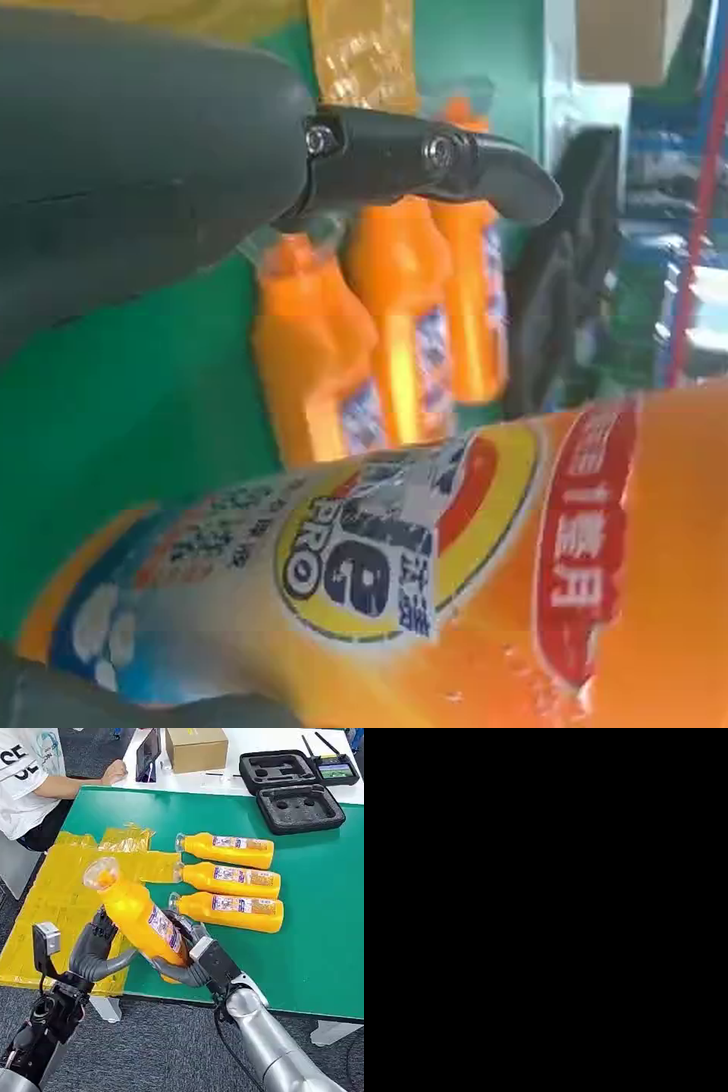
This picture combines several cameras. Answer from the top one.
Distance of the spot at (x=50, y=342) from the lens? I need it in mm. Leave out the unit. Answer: 263
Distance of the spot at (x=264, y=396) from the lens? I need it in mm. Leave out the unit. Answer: 382
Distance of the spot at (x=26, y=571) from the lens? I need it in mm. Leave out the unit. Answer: 269
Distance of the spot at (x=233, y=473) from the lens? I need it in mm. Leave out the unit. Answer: 376
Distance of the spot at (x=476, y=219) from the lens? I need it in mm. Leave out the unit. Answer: 495
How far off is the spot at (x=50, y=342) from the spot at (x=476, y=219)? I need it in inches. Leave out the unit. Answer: 12.9
